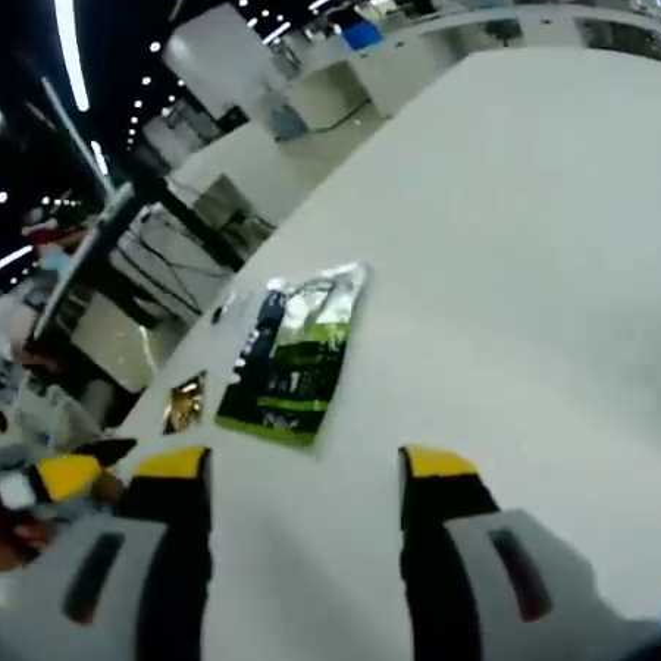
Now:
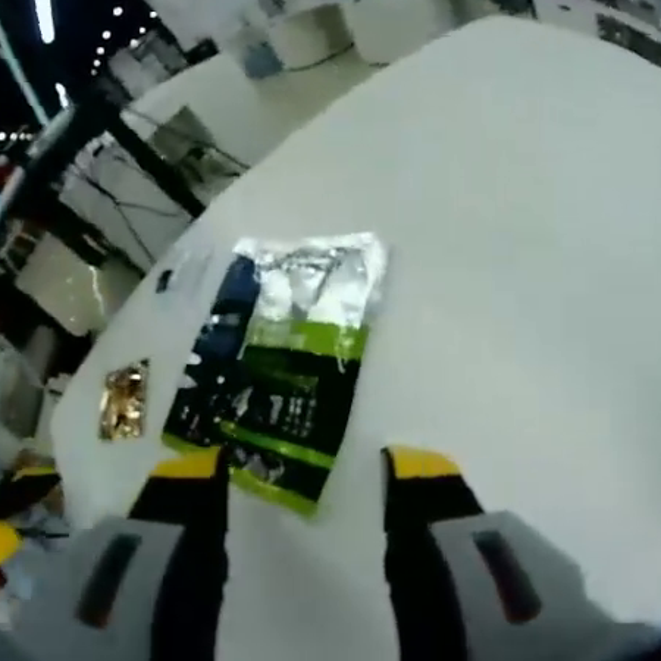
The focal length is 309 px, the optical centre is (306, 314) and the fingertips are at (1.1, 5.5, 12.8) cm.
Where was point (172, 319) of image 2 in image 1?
[222, 341]
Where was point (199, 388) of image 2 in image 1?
[242, 382]
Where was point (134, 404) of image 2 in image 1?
[196, 400]
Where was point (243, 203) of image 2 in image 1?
[274, 253]
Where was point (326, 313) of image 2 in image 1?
[328, 317]
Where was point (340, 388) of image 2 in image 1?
[334, 360]
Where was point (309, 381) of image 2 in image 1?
[316, 359]
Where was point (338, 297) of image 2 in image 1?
[335, 307]
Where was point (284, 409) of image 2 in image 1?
[300, 381]
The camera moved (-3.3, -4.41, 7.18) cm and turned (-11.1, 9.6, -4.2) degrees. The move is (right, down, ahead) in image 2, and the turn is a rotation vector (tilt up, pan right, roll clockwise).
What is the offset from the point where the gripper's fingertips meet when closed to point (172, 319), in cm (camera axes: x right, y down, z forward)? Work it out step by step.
In image 1: (222, 341)
Lens distortion: small
Corrected for the turn = (222, 341) rotated by (11.1, -9.6, 4.2) degrees = (163, 272)
Shift in y = 272 - 319 = -47 px
Pixels from centre = 272 - 314 = -42 px
Depth = (focal length * move down - pixels from centre * move ahead) / shift = (309 * (-4.41) - (-42) * 7.18) / (-47) = (-1362.69 - (-301.56)) / (-47) = -1061.13 / (-47) = 22.6 cm
Right of the camera ≈ -10.5 cm
Down from the camera ≈ 0.4 cm
From the fingertips = (right, down, depth) - fingertips = (-10.5, 0.4, 22.6) - (1.1, 5.5, 12.8) = (-11.6, -5.1, 9.8) cm
Between the fingers? no
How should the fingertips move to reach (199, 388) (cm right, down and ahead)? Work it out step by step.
In image 1: (242, 382)
Lens distortion: small
Corrected for the turn = (242, 382) rotated by (11.1, -9.6, 4.2) degrees = (185, 316)
Shift in y = 316 - 388 = -72 px
Pixels from centre = 316 - 314 = 2 px
Depth = (focal length * move down - pixels from centre * move ahead) / shift = (309 * (-4.41) - 2 * 7.18) / (-72) = (-1362.69 - 14.36) / (-72) = -1377.05 / (-72) = 19.1 cm
Right of the camera ≈ -7.1 cm
Down from the camera ≈ 4.9 cm
From the fingertips = (right, down, depth) - fingertips = (-7.1, 4.9, 19.1) - (1.1, 5.5, 12.8) = (-8.2, -0.6, 6.3) cm
Between the fingers? no
